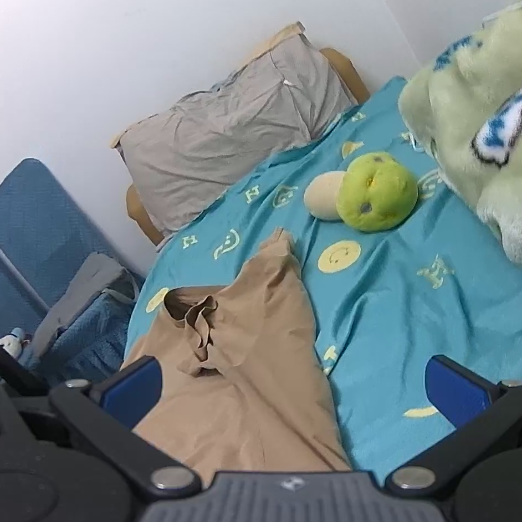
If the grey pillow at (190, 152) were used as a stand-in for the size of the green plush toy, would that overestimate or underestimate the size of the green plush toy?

overestimate

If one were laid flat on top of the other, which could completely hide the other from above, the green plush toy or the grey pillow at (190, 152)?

the grey pillow

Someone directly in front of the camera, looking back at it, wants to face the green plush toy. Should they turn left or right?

left

